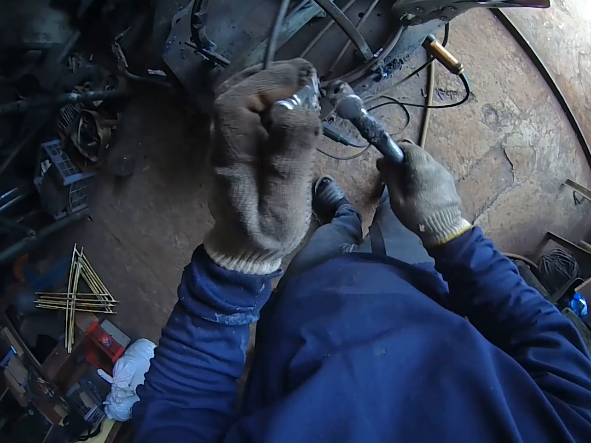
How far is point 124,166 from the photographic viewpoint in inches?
48.92

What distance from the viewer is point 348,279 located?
31.0 cm

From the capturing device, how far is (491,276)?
0.280m

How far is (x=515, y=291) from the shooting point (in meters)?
0.257

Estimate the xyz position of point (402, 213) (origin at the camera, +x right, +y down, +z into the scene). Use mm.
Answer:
(131, -11, 332)

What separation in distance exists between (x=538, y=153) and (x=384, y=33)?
1.180 metres

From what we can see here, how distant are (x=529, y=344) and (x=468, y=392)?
138 millimetres

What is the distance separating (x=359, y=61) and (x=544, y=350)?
381 millimetres

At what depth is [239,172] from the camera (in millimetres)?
162

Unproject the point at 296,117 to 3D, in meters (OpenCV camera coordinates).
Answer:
(-0.001, -0.053, 0.137)

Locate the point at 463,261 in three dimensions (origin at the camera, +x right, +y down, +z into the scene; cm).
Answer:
(19.9, 4.5, 29.5)

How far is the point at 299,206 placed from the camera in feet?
0.554

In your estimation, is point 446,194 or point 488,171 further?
point 488,171

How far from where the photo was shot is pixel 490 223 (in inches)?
42.00

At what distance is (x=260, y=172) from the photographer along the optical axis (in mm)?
161

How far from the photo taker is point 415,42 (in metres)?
0.264

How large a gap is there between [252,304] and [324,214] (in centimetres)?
96.4

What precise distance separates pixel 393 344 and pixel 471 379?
7.6cm

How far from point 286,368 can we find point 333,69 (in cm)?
32.0
